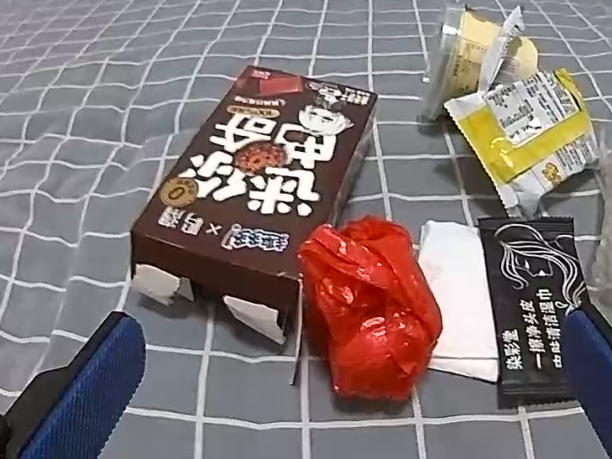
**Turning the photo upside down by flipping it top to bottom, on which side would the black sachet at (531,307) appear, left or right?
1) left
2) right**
2

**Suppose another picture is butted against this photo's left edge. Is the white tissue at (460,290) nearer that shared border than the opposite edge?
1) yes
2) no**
2

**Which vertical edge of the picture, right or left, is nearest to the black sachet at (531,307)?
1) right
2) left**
1

